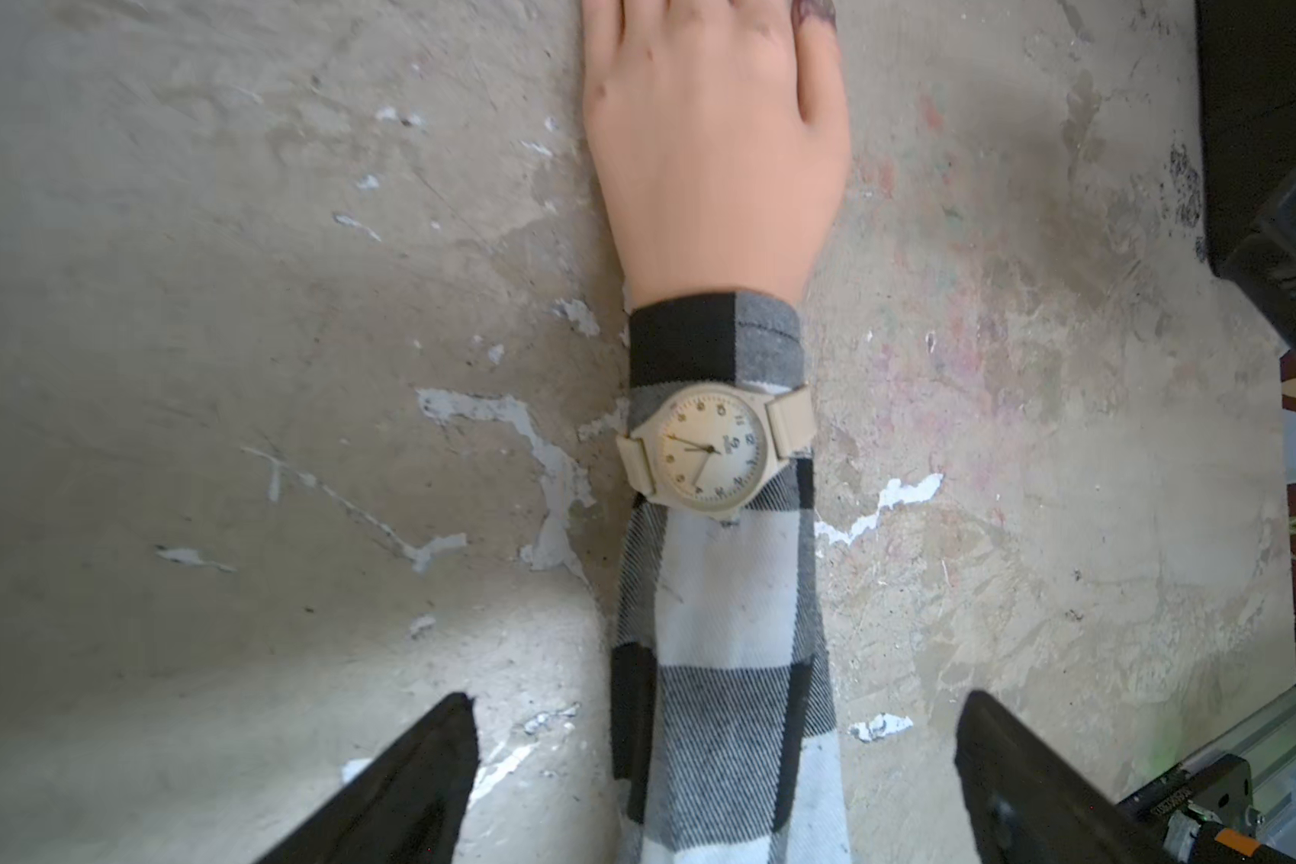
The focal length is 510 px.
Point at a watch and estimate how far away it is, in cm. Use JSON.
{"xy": [714, 447], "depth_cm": 13.2}
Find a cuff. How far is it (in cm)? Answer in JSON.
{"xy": [714, 343], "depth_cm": 13.8}
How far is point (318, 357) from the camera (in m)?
0.14
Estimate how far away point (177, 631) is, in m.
0.12
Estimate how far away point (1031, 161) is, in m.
0.29
